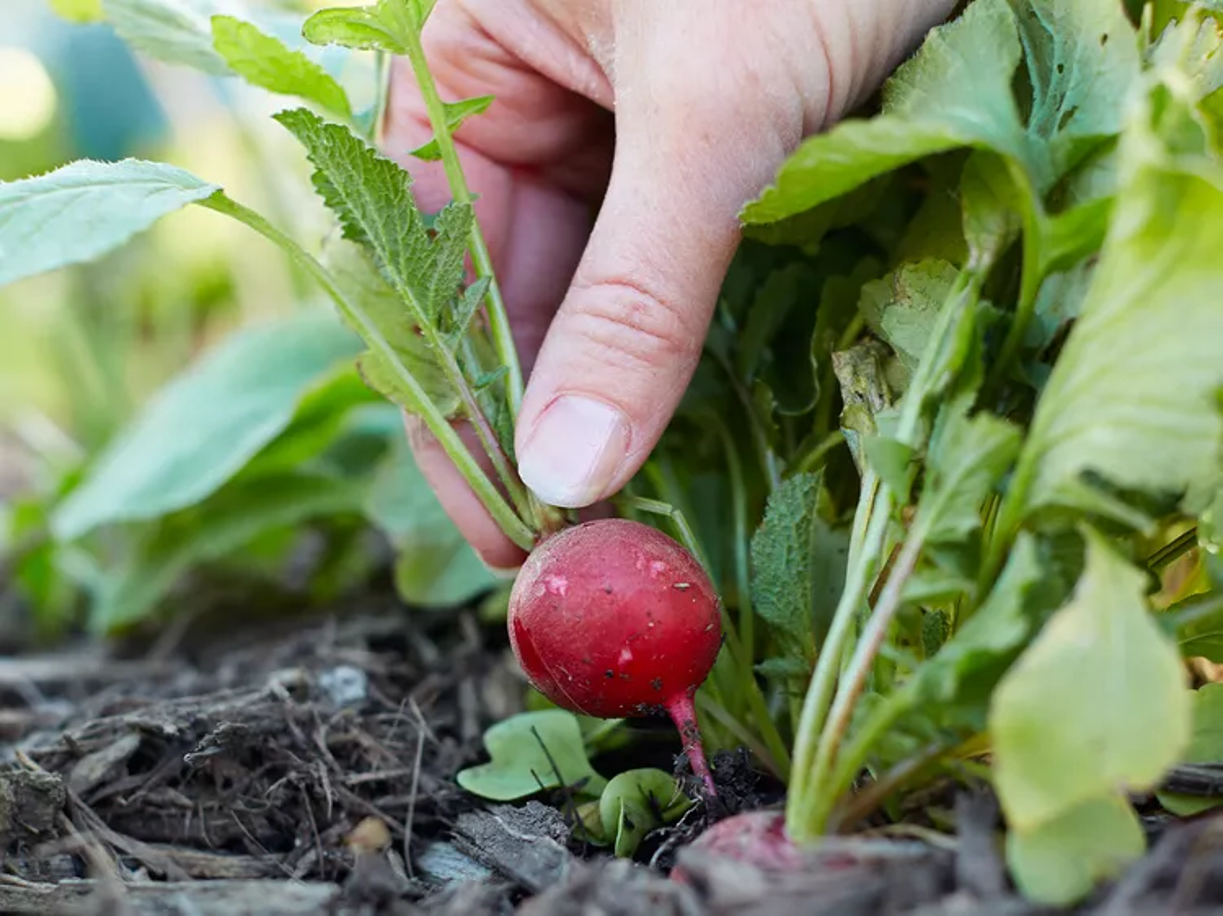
real distance the red radish near (617, 626) to the plant stalk near (476, 232): 66 mm.
the green stem near (855, 589) length estimate: 76 mm.
the red radish near (617, 626) real width: 28 mm.
the red radish near (617, 626) estimated length: 42 mm.
the plant stalk near (476, 232) vs the green stem near (855, 589) nearer: The green stem.
